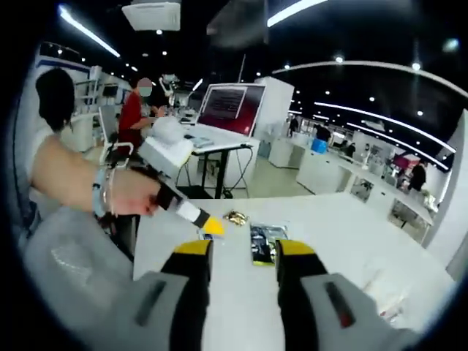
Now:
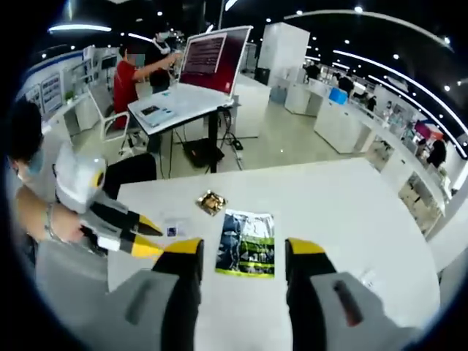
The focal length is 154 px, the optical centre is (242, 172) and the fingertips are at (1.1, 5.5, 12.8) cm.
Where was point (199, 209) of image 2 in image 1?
[227, 222]
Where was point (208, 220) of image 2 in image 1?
[236, 229]
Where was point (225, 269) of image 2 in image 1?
[260, 261]
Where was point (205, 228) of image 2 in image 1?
[235, 234]
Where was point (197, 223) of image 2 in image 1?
[228, 231]
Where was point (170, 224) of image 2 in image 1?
[205, 231]
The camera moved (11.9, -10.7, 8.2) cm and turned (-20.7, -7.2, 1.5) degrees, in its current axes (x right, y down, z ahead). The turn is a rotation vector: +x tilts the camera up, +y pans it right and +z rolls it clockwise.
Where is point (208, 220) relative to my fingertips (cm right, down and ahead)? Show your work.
In image 1: (236, 229)
Lens distortion: small
Corrected for the turn = (236, 229) rotated by (20.7, 7.2, -1.5) degrees = (256, 171)
Disparity in y = 171 - 220 = -49 px
Pixels from centre = 171 - 172 = -1 px
Depth = (focal length × move down - pixels from centre × move ahead) / disparity = (154 × (-10.7) - (-1) × 8.2) / (-49) = (-1647.8 - (-8.2)) / (-49) = -1639.6 / (-49) = 33.5 cm
Right of the camera ≈ -7.8 cm
Down from the camera ≈ 11.1 cm
From the fingertips = (right, down, depth) - fingertips = (-7.8, 11.1, 33.5) - (1.1, 5.5, 12.8) = (-8.9, 5.6, 20.7) cm
Between the fingers? no
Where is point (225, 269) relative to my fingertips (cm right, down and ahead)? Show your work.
In image 1: (260, 261)
Lens distortion: large, but it mostly cancels out here
Corrected for the turn = (260, 261) rotated by (20.7, 7.2, -1.5) degrees = (278, 198)
Disparity in y = 198 - 269 = -71 px
Pixels from centre = 198 - 172 = 26 px
Depth = (focal length × move down - pixels from centre × move ahead) / disparity = (154 × (-10.7) - 26 × 8.2) / (-71) = (-1647.8 - 213.2) / (-71) = -1861 / (-71) = 26.2 cm
Right of the camera ≈ -3.3 cm
Down from the camera ≈ 19.5 cm
From the fingertips = (right, down, depth) - fingertips = (-3.3, 19.5, 26.2) - (1.1, 5.5, 12.8) = (-4.4, 14.0, 13.4) cm
Between the fingers? no
